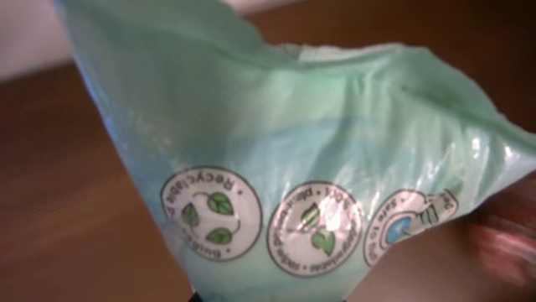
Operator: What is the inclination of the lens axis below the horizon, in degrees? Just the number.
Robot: 76
